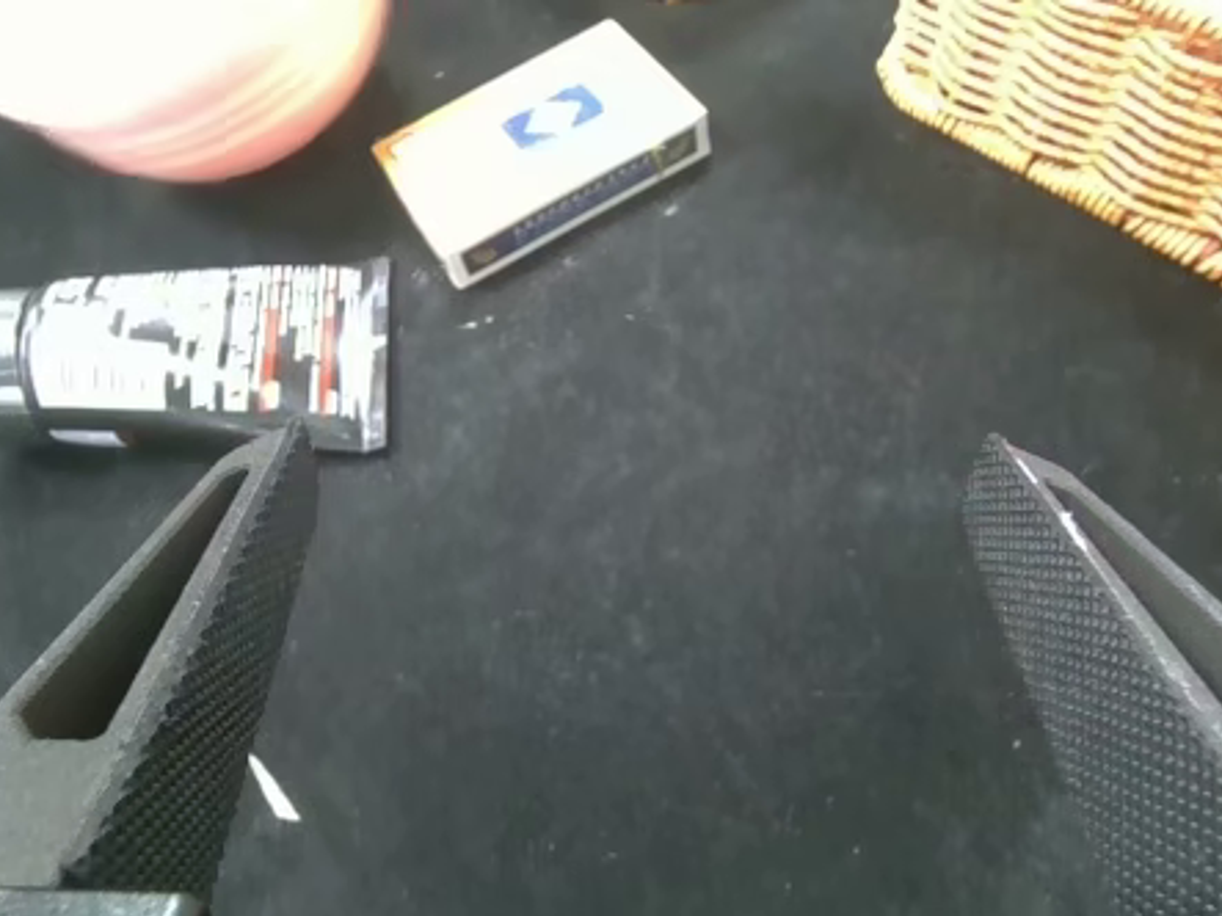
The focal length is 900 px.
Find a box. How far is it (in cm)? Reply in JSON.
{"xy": [553, 142], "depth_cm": 28.7}
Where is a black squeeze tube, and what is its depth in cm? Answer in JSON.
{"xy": [147, 360], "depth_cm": 25.8}
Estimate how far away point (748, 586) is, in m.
0.23
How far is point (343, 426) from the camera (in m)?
0.26
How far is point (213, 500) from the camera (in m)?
0.10
